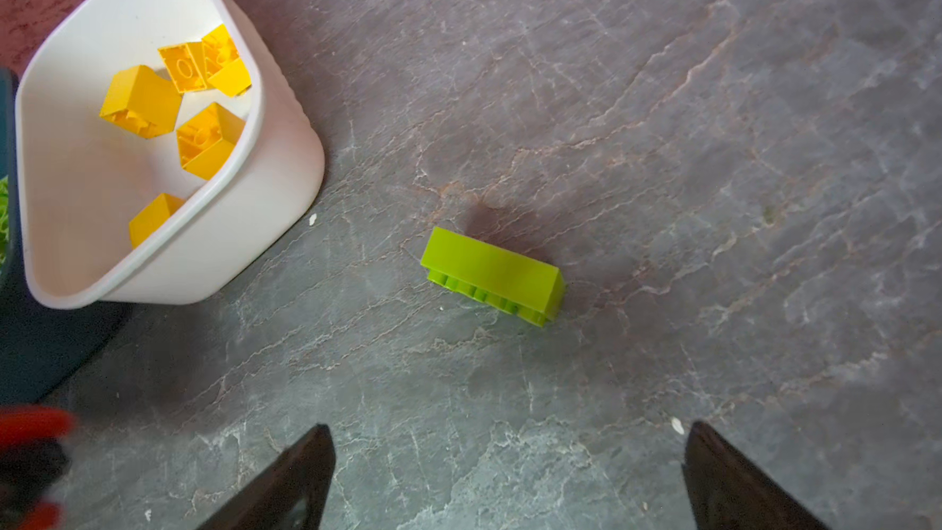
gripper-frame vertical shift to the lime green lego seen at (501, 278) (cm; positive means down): -0.4
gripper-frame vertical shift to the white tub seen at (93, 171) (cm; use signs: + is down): -1.5
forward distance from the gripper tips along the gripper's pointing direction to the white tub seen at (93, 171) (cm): 19.4
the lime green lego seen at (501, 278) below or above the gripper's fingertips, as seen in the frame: above
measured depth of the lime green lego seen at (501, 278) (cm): 15.7
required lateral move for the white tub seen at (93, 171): left
